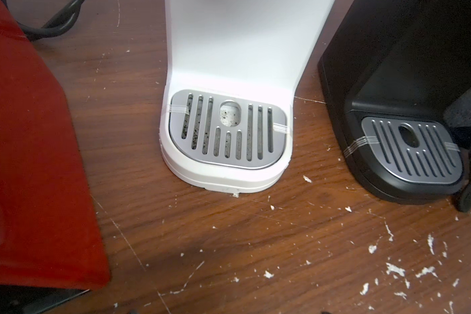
[INFO] TCP approach distance the black machine located at 432,27: 13.7 cm.
[INFO] offset from gripper axis to the black machine located at 432,27: Right: 15.5 cm, up: 10.8 cm.
